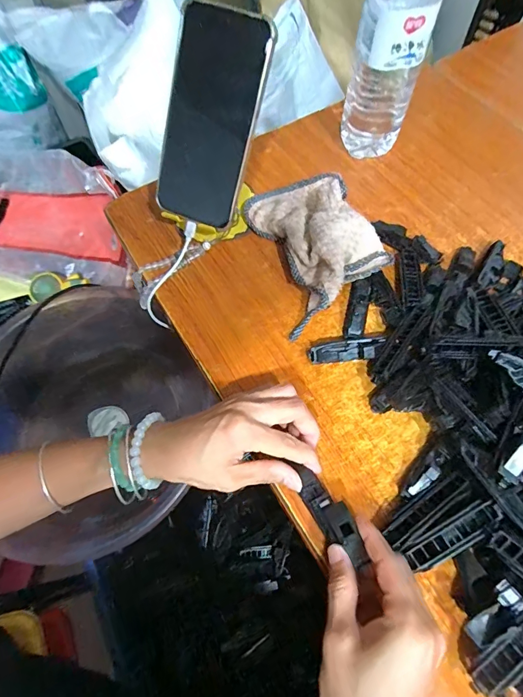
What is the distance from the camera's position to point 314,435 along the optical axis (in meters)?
0.305

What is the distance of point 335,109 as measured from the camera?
1.715 ft

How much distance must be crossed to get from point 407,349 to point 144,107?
0.714 meters

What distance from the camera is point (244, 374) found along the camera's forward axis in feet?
1.156

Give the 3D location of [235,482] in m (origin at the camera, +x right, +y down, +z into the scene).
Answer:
(-0.019, 0.097, 0.281)

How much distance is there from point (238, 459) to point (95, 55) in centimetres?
90.2

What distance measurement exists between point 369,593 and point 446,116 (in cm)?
56.6

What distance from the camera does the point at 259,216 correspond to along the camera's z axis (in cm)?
42.5

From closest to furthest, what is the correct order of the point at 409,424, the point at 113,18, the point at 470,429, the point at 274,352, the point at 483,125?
1. the point at 470,429
2. the point at 409,424
3. the point at 274,352
4. the point at 483,125
5. the point at 113,18

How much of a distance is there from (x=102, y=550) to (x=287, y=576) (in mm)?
266

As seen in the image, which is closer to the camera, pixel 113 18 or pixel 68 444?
pixel 68 444

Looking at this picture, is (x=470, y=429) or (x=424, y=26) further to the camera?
(x=424, y=26)

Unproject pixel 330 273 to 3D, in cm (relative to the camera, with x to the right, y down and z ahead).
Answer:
(6.4, -6.9, 35.7)

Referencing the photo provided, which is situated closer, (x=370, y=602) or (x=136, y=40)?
(x=370, y=602)

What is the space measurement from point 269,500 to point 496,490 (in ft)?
1.282

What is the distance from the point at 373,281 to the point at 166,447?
0.244 meters

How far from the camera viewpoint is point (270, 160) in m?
0.487

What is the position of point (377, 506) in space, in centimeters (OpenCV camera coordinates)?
(9.0, 12.2, 29.9)

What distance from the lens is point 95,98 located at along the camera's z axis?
60.0cm

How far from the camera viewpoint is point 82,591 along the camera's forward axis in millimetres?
531

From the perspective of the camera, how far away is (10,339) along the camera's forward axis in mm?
588

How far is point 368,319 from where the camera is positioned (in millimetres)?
374

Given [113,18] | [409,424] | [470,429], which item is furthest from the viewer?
[113,18]
